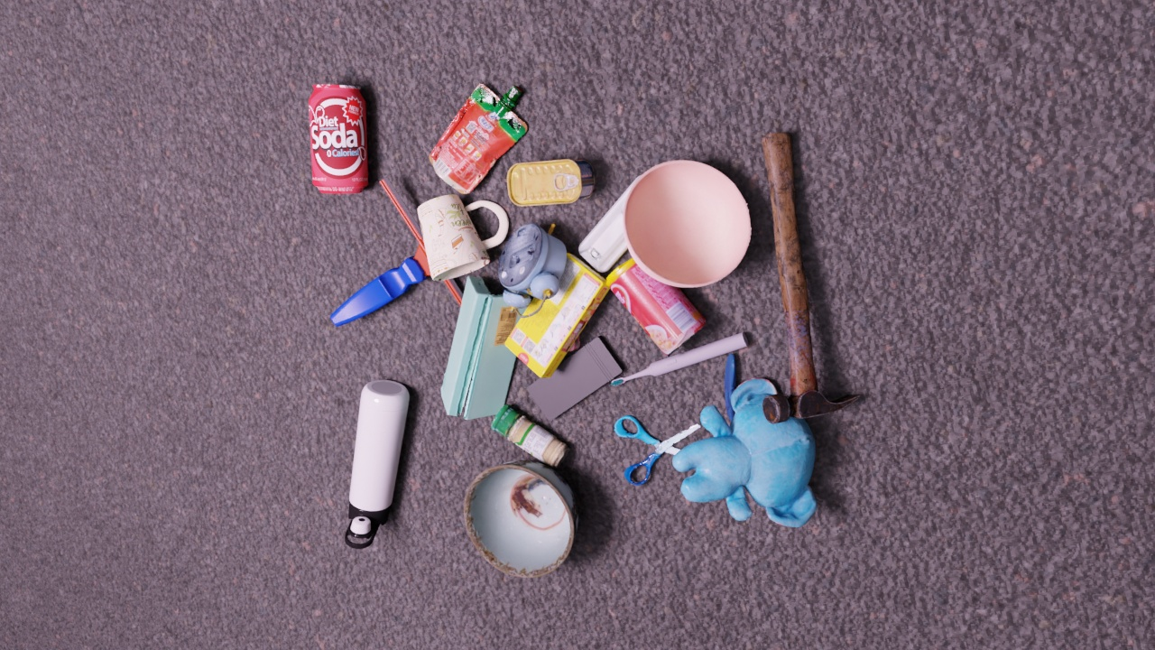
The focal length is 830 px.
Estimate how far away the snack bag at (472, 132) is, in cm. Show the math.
Edge pixels: (519, 88), (440, 178)
True size across the line of sight ≈ 15.6 cm
Apparent size = sqrt((519 - 440)^2 + (178 - 88)^2) = 120 px
Depth = focal length * true size / apparent size = 830 * 15.6 / 120 = 107.9 cm
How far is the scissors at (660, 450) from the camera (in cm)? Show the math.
Edge pixels: (614, 427), (701, 427)
True size across the line of sight ≈ 11.5 cm
Apparent size = 701 - 614 = 87 px
Depth = focal length * true size / apparent size = 830 * 11.5 / 87 = 109.7 cm
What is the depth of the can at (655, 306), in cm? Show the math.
Edge pixels: (623, 262), (687, 340)
True size across the line of sight ≈ 12.5 cm
Apparent size = sqrt((687 - 623)^2 + (340 - 262)^2) = 101 px
Depth = focal length * true size / apparent size = 830 * 12.5 / 101 = 102.7 cm
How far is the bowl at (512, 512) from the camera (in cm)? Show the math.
Edge pixels: (520, 461), (519, 576)
True size across the line of sight ≈ 15.8 cm
Apparent size = sqrt((520 - 519)^2 + (576 - 461)^2) = 115 px
Depth = focal length * true size / apparent size = 830 * 15.8 / 115 = 114.0 cm
